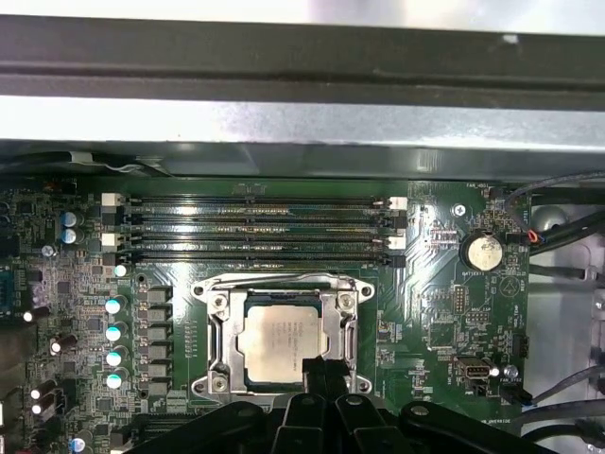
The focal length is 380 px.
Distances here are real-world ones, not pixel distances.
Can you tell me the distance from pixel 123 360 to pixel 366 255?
15.1 cm

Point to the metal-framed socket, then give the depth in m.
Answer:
[218, 327], 0.209 m

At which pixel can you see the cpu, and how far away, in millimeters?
(285, 341), 208 millimeters

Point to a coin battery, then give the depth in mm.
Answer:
(483, 252), 212 mm

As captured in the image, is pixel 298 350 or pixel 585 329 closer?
pixel 298 350

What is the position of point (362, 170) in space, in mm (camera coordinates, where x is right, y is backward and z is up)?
(31, -196, 32)

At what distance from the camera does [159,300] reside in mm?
206

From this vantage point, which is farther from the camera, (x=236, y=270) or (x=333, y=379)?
(x=236, y=270)

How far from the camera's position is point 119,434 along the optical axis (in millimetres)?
196

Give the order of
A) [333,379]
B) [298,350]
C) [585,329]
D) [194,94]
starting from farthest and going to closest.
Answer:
[585,329], [298,350], [333,379], [194,94]

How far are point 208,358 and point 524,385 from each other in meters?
0.200

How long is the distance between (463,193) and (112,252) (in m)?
0.196

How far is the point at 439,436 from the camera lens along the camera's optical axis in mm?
100

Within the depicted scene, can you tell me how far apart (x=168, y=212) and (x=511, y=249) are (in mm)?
200

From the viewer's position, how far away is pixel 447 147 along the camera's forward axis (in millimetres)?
63

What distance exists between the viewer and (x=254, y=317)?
8.16 inches

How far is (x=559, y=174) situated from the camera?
0.184m

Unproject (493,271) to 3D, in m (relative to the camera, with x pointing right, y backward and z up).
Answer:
(0.113, -0.220, -0.024)

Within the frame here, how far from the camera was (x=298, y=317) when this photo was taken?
0.682 ft

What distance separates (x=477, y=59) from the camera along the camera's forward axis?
0.201 feet
